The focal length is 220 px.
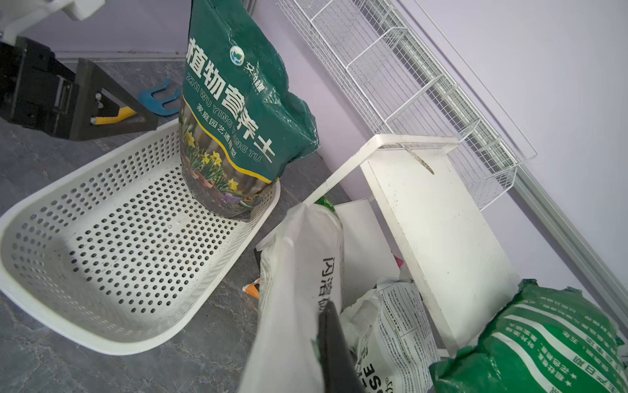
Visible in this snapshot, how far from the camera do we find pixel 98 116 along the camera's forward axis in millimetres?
203

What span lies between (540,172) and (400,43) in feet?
1.199

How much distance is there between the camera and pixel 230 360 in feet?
1.211

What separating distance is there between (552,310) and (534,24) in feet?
1.366

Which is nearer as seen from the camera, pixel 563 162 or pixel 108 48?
pixel 563 162

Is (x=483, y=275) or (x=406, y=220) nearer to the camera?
(x=406, y=220)

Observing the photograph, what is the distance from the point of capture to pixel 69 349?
0.287 m

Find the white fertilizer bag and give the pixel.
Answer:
(291, 272)

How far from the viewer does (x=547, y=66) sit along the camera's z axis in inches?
14.43

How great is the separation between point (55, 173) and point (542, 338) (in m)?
0.639

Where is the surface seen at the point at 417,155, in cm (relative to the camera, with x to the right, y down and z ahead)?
(13.1, -4.2, 28.3)

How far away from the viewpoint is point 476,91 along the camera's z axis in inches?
17.15

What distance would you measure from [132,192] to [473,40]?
67.1 centimetres

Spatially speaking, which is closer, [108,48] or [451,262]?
[451,262]

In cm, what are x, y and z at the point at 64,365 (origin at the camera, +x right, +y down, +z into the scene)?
(-31.9, 20.7, 28.0)

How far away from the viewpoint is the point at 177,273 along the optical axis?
1.258 feet

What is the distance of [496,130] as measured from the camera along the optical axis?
43.9cm

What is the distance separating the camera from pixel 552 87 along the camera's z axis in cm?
37.2
